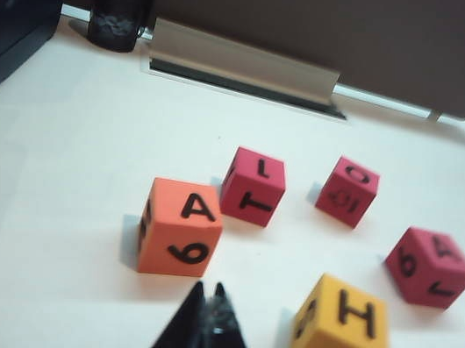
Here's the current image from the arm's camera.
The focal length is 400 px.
**Question:** How far forward of the tool tip is the yellow block at (x=342, y=316), along the tool axis? Give it in m. Just the number.
**Answer:** 0.108

**Question:** is the yellow block at (x=342, y=316) more right than the gripper fingers
Return a boolean.
**Answer:** True

**Question:** How far off are the gripper fingertips from the orange block at (x=178, y=226)? Give it in m. Just the number.
**Answer:** 0.189

